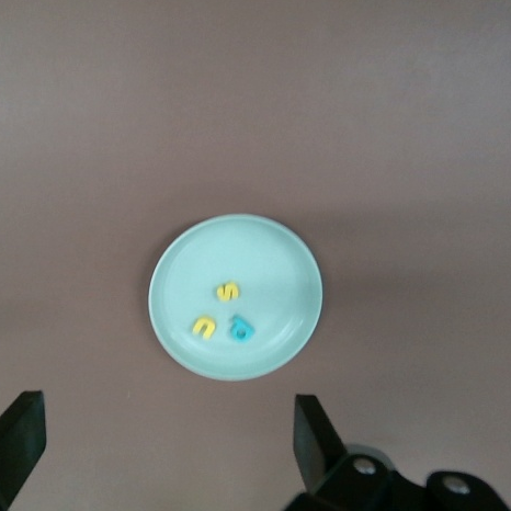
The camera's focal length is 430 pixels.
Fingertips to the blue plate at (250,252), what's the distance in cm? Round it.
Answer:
34 cm
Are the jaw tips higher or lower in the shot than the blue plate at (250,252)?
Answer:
lower
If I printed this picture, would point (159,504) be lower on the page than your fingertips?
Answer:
yes
